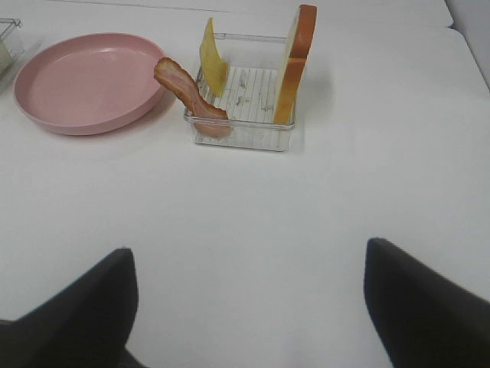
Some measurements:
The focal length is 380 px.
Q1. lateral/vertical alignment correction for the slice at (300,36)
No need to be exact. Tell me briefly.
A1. Shift it 0.07 metres right and 0.06 metres up.

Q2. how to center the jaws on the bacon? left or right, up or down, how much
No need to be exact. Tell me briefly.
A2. You'd go 0.08 metres left and 0.01 metres up.

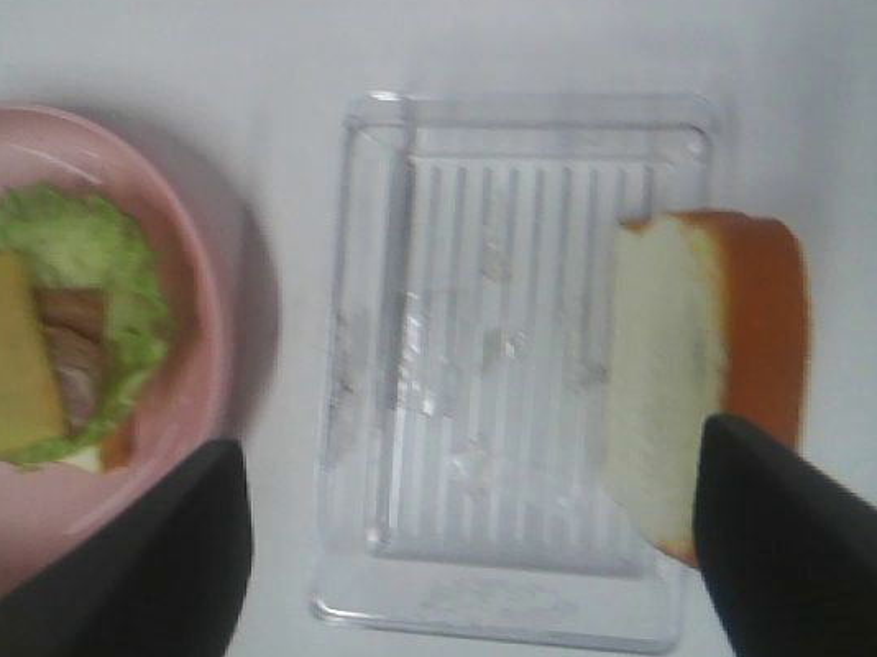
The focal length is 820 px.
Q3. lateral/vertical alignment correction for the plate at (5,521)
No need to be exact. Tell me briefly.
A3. Shift it 0.19 metres left and 0.16 metres down.

